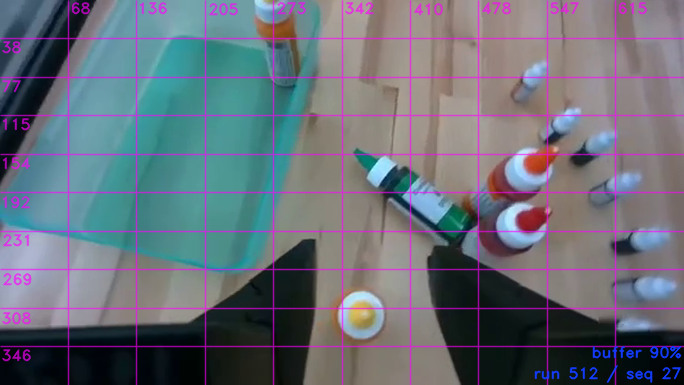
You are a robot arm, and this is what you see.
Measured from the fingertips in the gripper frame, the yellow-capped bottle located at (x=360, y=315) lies 0 cm to the left, 8 cm down and 6 cm forward.
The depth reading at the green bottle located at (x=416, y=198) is 29 cm.
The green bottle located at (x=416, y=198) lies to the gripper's right.
